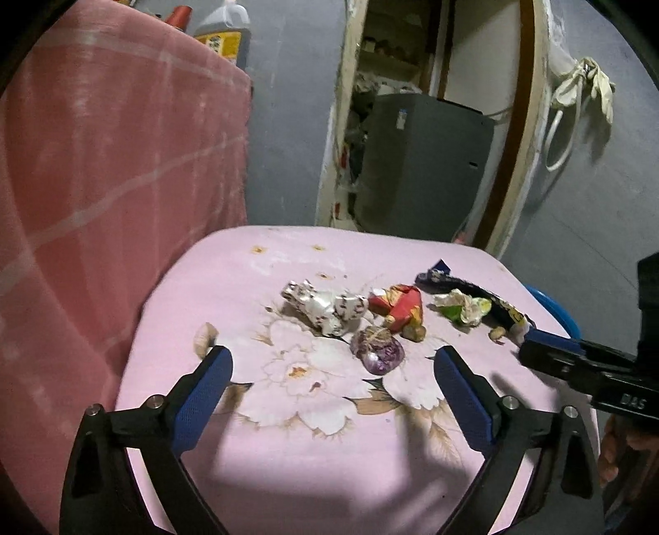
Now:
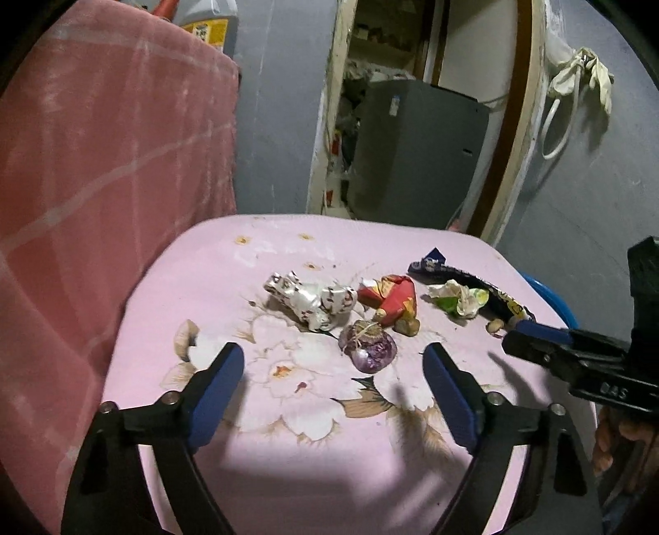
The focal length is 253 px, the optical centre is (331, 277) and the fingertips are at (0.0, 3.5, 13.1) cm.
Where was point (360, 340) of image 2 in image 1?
[370, 344]
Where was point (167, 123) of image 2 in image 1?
[186, 134]
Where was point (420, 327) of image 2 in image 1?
[426, 333]
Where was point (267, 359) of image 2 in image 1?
[284, 360]
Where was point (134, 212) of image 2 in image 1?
[154, 218]
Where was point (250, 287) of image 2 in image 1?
[266, 294]
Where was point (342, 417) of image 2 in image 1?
[354, 414]
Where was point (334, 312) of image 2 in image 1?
[346, 319]
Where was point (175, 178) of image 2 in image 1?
[191, 188]
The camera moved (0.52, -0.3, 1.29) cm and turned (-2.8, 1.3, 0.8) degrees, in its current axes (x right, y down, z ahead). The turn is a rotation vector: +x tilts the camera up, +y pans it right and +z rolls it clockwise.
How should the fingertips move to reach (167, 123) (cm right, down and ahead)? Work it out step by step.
Match in image 1: (186, 134)
Lens distortion: too large to triangulate
Depth by eye ≈ 18.3 cm
Right of the camera ≈ -16.8 cm
Down from the camera ≈ -15.8 cm
From the fingertips = (right, down, depth) − fingertips = (-16.8, -15.8, 18.3) − (0.0, 3.5, 13.1) = (-16.8, -19.3, 5.2) cm
Between the fingers? no
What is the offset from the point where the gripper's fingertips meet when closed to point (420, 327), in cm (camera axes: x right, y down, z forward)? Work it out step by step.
Match in image 1: (426, 333)
Lens distortion: small
Corrected for the turn = (426, 333) rotated by (2.8, -1.3, -0.8) degrees = (419, 318)
Shift in y = 318 − 327 = -9 px, too small to triangulate
Depth by eye ≈ 19.1 cm
Right of the camera ≈ 7.2 cm
Down from the camera ≈ 4.0 cm
From the fingertips = (right, down, depth) − fingertips = (7.2, 4.0, 19.1) − (0.0, 3.5, 13.1) = (7.2, 0.5, 6.0) cm
Between the fingers? no
